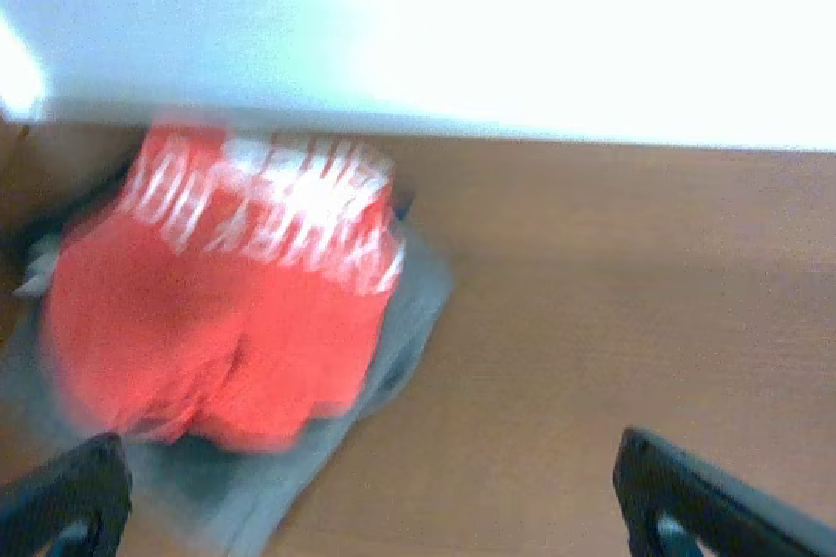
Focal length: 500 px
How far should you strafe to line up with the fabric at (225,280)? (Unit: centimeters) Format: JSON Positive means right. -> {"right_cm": -8.8}
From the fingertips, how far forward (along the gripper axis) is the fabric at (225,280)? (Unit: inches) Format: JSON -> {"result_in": 7.6}
